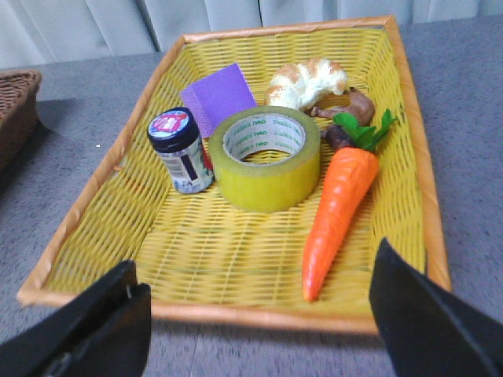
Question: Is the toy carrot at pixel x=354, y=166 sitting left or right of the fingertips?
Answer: Right.

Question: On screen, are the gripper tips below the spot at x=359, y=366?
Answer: No.

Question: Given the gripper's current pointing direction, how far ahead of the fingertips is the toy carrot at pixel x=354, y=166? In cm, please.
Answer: 21.9 centimeters.

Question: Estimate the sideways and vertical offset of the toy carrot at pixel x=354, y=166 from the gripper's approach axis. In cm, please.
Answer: 8.6 centimeters to the right, then 3.6 centimeters down.

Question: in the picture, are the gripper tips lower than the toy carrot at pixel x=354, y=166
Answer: Yes.

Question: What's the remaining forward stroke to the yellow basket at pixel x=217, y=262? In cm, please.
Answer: 19.7 centimeters.

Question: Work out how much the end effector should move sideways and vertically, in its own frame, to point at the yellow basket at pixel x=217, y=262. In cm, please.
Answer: 3.3 centimeters to the left, then 11.8 centimeters down.

